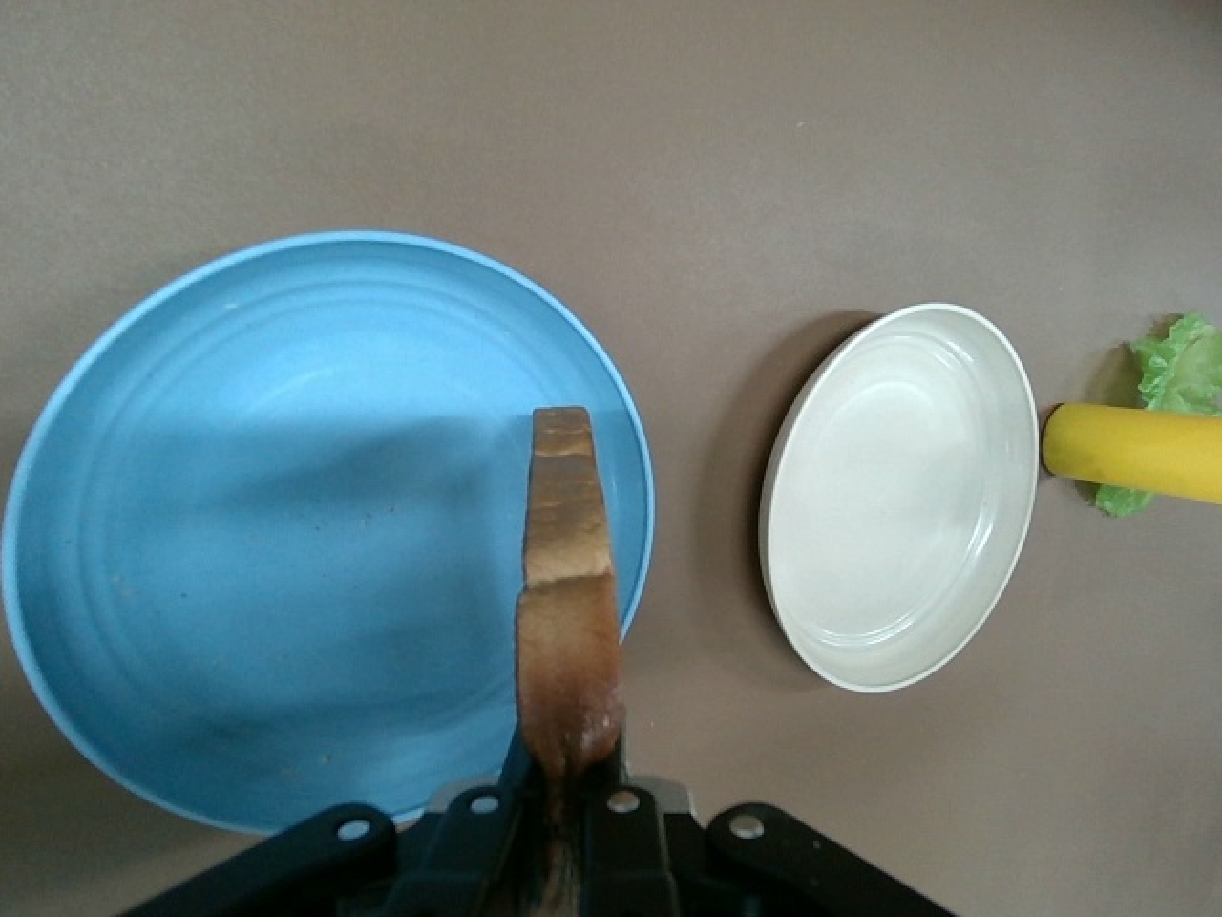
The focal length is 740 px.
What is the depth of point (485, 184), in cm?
26.1
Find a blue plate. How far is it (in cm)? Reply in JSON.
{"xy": [264, 516], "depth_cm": 23.6}
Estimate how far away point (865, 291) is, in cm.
36.3
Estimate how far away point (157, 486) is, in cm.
21.7
